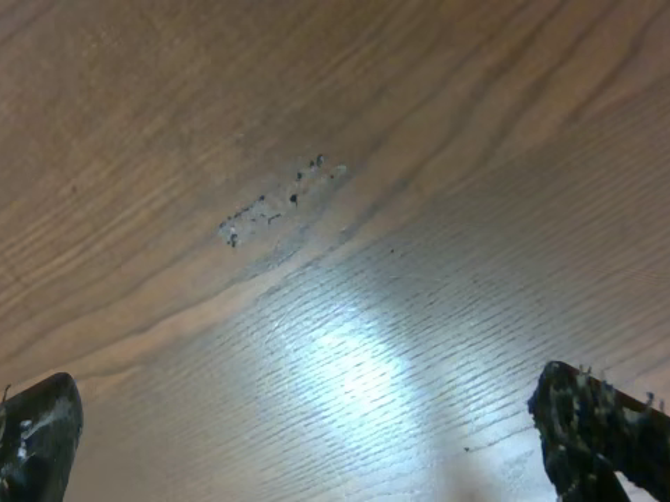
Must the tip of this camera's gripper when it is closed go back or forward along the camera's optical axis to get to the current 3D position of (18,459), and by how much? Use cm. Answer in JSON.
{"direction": "back", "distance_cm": 2.2}

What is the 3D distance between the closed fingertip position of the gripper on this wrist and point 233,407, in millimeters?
221

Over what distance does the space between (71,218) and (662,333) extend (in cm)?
35.3

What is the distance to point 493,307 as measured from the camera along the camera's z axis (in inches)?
10.81

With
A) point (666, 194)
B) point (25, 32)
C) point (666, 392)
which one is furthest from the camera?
point (666, 392)

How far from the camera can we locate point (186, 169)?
244mm

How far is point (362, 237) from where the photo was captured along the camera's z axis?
0.848 feet

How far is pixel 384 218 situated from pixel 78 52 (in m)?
0.18

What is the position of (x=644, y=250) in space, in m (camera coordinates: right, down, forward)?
(0.170, 0.000, 0.264)

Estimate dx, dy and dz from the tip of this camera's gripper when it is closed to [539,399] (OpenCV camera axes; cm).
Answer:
(5.1, -0.3, 0.4)

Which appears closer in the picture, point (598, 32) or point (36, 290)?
point (598, 32)

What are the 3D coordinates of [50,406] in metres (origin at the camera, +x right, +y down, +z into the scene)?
(-0.053, 0.029, 0.080)

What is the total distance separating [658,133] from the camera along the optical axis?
0.799 ft

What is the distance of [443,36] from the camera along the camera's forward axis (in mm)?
226

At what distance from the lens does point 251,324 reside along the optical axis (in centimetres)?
27.6

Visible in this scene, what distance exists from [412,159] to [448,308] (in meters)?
0.09

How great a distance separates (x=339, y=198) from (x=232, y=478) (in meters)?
0.21

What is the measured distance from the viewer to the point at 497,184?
0.822 ft

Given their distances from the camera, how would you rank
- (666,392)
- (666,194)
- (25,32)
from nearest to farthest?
(25,32) < (666,194) < (666,392)

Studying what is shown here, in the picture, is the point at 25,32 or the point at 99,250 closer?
the point at 25,32

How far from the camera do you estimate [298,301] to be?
0.27 m

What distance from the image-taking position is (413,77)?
231 mm

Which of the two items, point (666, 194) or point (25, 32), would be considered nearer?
point (25, 32)

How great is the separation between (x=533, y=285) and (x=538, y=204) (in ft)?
0.16

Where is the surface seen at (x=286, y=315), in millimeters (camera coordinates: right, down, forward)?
(-30, 39, 274)

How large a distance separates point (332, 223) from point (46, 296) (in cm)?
18.5

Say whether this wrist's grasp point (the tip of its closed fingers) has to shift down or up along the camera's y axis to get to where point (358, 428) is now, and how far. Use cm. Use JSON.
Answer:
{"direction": "down", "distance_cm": 8.4}
